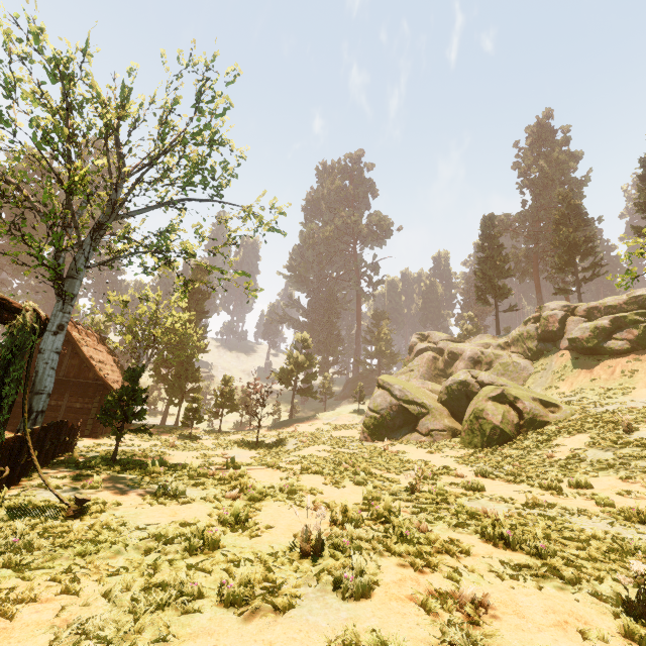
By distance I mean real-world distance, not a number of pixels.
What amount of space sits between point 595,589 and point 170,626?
563 cm

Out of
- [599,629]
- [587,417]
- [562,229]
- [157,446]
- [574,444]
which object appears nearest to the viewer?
[599,629]

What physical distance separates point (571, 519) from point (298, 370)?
35.8 meters

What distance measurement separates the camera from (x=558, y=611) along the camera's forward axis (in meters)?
4.09

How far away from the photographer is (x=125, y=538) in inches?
204

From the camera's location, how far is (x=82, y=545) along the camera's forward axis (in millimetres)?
4730

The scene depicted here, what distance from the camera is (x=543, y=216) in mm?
54344

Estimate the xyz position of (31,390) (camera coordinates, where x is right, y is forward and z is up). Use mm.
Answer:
(-9840, 10914, -2268)

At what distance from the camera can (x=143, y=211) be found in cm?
1387

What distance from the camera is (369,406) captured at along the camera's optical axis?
80.1ft

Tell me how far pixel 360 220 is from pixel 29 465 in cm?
7077

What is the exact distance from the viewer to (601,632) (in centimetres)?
365

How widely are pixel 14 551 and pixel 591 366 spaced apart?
2946 centimetres

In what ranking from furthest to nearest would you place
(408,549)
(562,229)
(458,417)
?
(562,229)
(458,417)
(408,549)

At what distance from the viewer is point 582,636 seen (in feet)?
11.8

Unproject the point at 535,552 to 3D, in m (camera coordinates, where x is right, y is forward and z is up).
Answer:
(3.72, 5.66, -4.02)

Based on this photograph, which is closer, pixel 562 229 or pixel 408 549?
pixel 408 549

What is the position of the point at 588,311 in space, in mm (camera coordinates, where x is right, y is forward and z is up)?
(21204, 25750, 925)

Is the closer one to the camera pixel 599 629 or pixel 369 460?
pixel 599 629

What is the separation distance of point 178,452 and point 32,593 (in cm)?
1807

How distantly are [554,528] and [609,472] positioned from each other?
6.45m

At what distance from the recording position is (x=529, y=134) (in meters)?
58.2

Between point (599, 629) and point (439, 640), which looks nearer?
point (439, 640)
